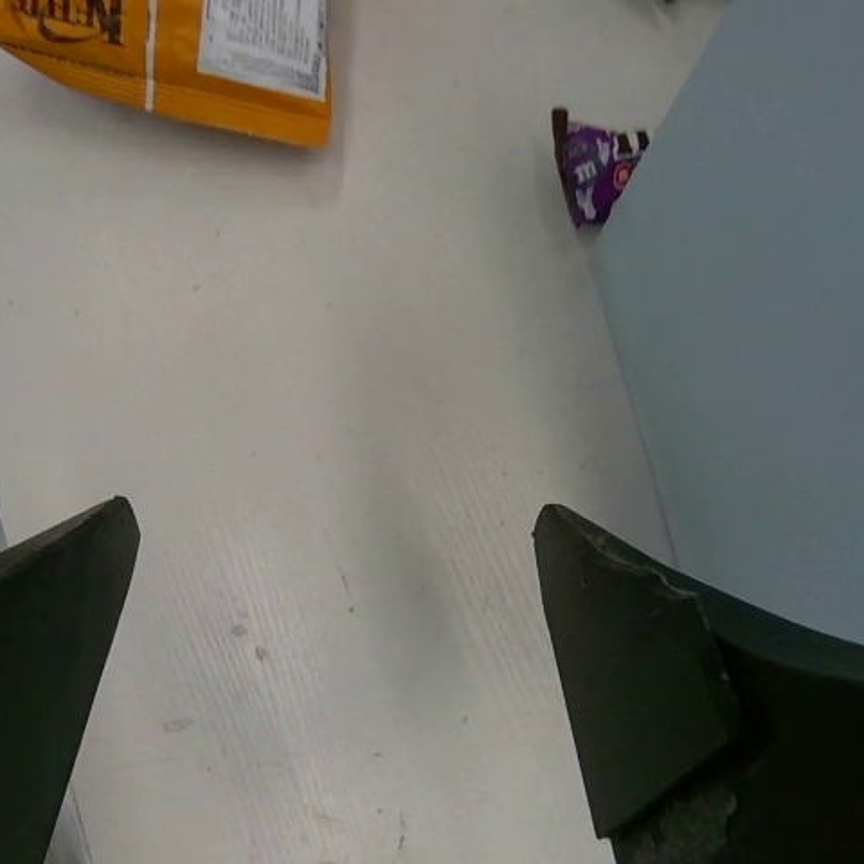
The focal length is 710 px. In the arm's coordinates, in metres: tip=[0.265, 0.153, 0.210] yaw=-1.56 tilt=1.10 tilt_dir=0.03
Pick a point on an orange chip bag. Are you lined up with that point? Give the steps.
Orange chip bag: at (229, 63)
Where the gripper would land if lowered straight down: (369, 561)
Error right in the image ≈ -0.067 m
Error up in the image ≈ 0.237 m
Image right, in the arm's axes = (cos(yaw), sin(yaw)) = (cos(-1.56), sin(-1.56)) = (0.011, -1.000)
Image up, in the arm's axes = (-sin(yaw), cos(yaw)) = (1.000, 0.011)
Move = error right × image right + error up × image up = -0.067 × (0.011, -1.000) + 0.237 × (1.000, 0.011) = (0.236, 0.070) m
Target = tip + move = (0.265, 0.153) + (0.236, 0.070) = (0.501, 0.223) m
Length of the move = √(0.236² + 0.070²) = 0.246 m
Lined up (within 0.02 m)? 0.246 ≥ 0.02, so no
